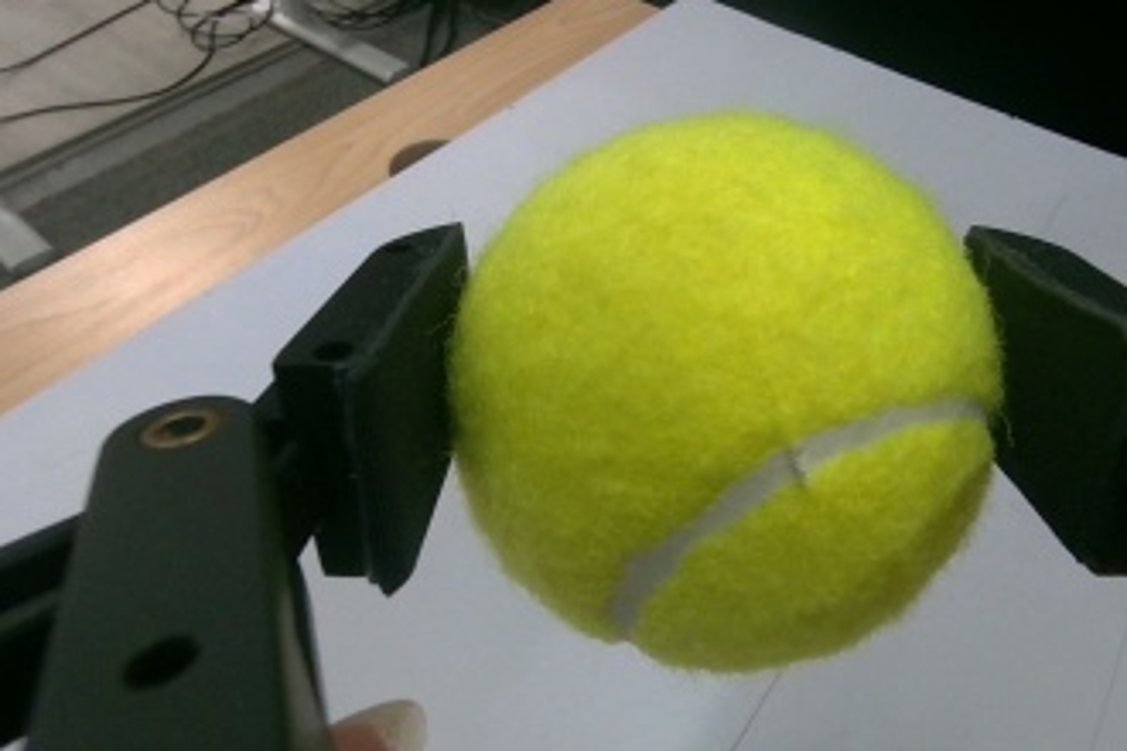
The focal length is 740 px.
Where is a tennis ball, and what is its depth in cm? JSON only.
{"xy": [722, 356], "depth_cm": 5.7}
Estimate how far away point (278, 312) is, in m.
0.335
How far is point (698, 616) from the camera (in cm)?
6.5
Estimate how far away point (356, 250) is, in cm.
36.4
